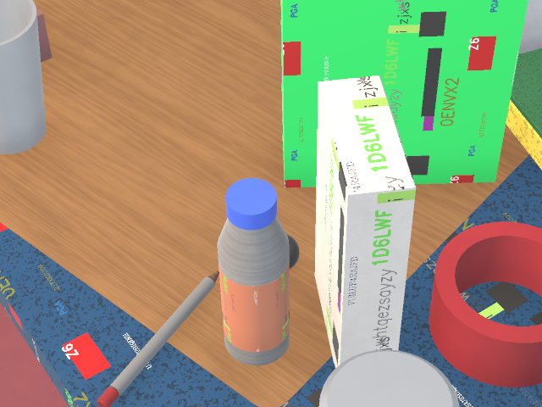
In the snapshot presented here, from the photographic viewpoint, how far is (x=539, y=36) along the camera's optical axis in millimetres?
928

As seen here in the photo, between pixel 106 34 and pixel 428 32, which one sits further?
pixel 106 34

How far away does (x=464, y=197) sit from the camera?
846mm

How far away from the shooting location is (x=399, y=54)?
764 millimetres

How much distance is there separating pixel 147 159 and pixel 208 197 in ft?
0.210

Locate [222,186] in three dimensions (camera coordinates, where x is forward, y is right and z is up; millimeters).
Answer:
(857, -37, 13)

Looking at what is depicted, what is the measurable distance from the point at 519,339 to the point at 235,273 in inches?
7.11

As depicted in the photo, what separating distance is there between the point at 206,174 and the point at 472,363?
0.262m

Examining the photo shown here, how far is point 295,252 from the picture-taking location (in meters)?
0.784

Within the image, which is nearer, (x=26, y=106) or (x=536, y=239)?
(x=536, y=239)

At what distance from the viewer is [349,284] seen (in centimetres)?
65.6

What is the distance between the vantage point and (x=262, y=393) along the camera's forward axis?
0.728 meters

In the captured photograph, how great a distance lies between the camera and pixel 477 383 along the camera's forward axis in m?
0.731

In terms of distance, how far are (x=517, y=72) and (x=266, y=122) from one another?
20.4 centimetres

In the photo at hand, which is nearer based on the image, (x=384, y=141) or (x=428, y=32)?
(x=384, y=141)

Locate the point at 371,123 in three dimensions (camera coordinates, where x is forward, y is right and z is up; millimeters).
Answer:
(638, 57, 45)

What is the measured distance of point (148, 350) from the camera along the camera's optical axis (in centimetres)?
74.2
